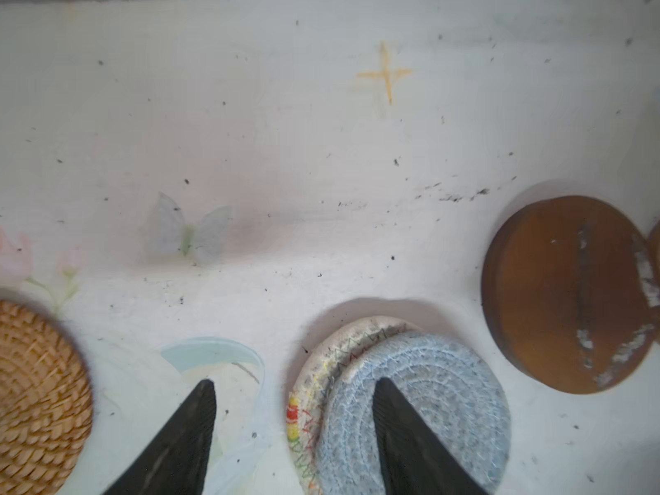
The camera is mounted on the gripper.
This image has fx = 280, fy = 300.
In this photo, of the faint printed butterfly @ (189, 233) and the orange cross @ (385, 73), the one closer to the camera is the faint printed butterfly.
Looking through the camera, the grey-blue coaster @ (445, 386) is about 16.4 cm away.
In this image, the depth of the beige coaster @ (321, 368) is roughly 15.1 cm.
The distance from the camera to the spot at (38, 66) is 12.9 cm.
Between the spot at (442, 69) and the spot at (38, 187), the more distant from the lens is the spot at (442, 69).
